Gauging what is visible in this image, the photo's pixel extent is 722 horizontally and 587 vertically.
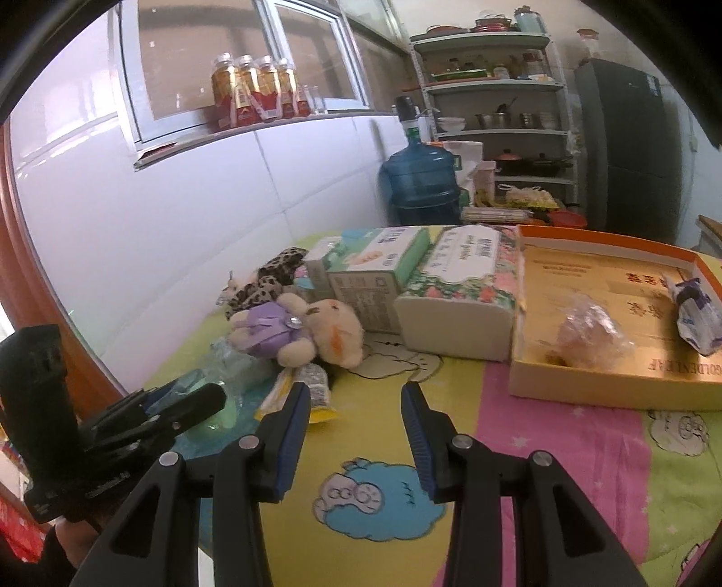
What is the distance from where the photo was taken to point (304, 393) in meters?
0.112

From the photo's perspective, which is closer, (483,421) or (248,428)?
(483,421)

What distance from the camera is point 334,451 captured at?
16.8 cm

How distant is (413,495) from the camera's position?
130 millimetres

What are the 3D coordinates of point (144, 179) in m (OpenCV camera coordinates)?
(-0.309, -0.197, 0.276)

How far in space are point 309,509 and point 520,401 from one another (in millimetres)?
151

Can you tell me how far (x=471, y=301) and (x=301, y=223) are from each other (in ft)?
1.685

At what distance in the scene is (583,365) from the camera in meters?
0.132

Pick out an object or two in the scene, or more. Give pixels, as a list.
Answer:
- dark sleeve (54, 556)

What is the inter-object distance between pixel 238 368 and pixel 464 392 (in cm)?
18.6

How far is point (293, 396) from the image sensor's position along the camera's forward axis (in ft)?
0.348

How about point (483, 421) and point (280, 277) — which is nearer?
point (483, 421)

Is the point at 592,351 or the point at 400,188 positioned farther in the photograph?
the point at 400,188

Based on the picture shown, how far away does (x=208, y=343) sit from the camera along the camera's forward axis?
32.7cm

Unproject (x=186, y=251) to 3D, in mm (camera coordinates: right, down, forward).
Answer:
(-266, -99, 363)

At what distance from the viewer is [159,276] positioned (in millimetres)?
327

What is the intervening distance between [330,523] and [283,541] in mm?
33

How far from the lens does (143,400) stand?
0.505 feet
